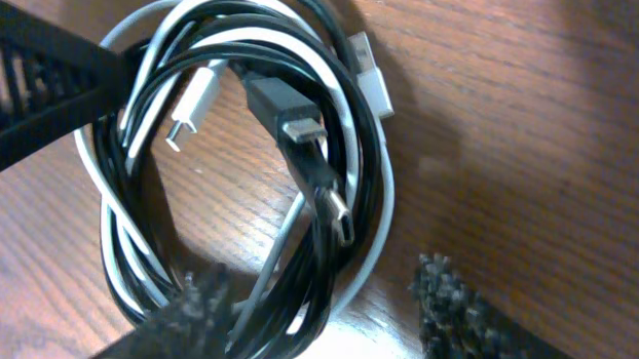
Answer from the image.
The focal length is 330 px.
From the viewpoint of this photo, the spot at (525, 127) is 3 in away.
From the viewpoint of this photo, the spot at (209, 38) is 4 in away.
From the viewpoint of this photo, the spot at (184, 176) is 5 in away.
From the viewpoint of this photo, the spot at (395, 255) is 4 in away.
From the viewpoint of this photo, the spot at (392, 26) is 4 in away.
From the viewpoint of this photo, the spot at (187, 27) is 5 in away.
